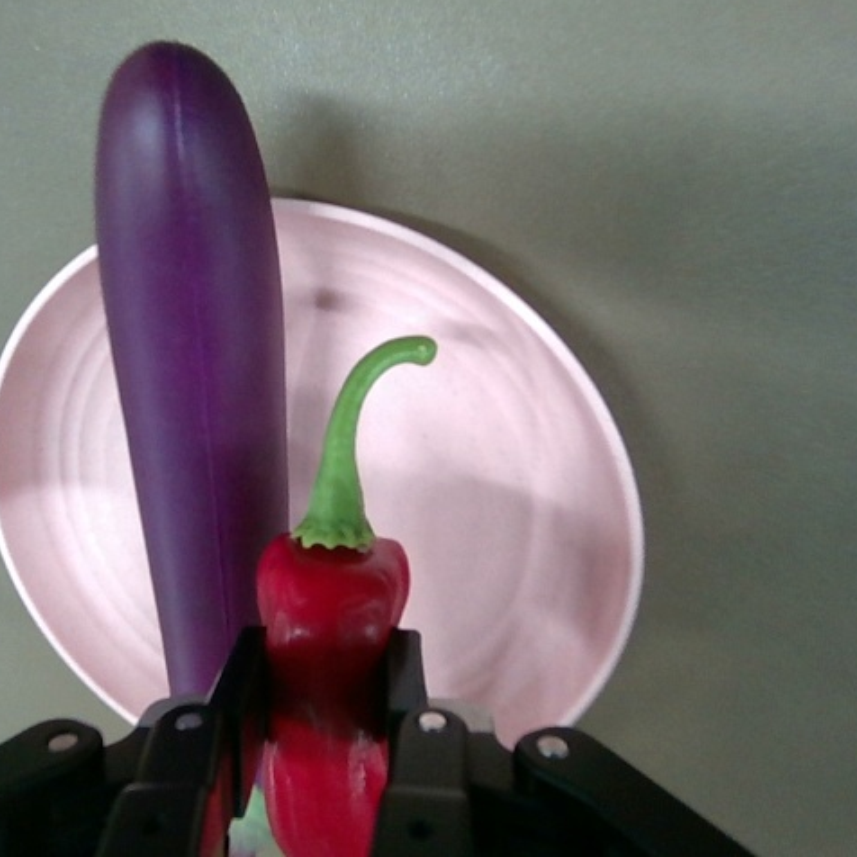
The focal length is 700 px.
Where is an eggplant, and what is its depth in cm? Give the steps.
Location: (195, 335)
Endpoints: (116, 375), (283, 357)
Span in pixels = sqrt((283 - 116)^2 + (375 - 357)^2) = 168 px
Real span: about 3.7 cm
Distance = focal length * real span / span in pixels = 700 * 3.7 / 168 = 15.4 cm
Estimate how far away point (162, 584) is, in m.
0.173
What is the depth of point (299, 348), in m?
0.199
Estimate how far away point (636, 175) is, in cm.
17.1
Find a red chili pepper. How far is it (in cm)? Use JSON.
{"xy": [328, 616], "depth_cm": 14.0}
